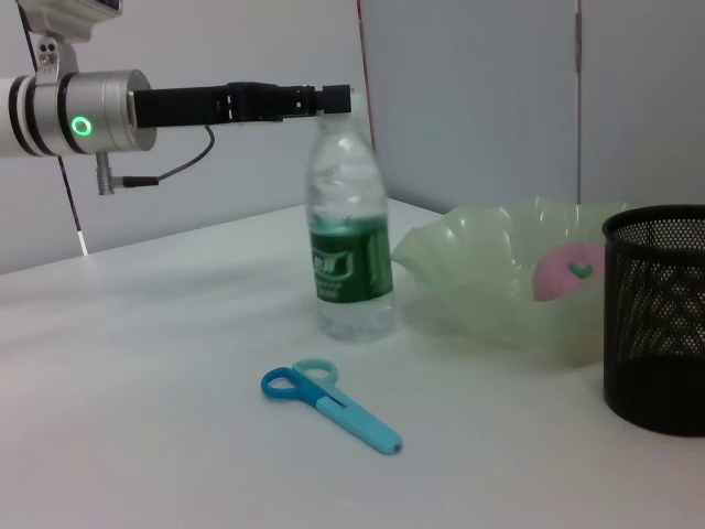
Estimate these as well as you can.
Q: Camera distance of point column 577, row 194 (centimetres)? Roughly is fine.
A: ~61 cm
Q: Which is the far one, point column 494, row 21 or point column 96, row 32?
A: point column 96, row 32
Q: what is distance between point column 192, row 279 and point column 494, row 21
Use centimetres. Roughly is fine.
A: ~39 cm
